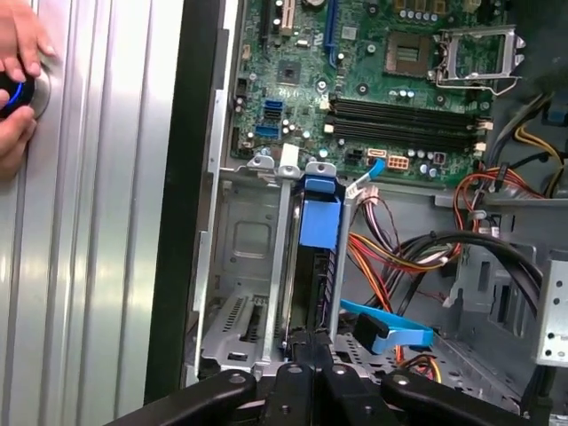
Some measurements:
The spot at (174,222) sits 183 mm from the camera.
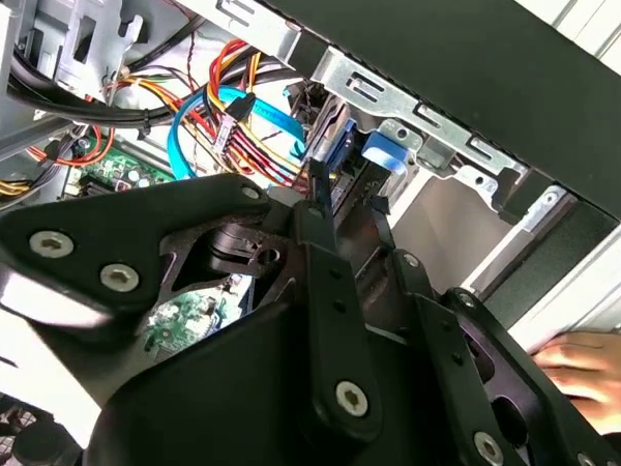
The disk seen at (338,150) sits 161 mm from the camera.
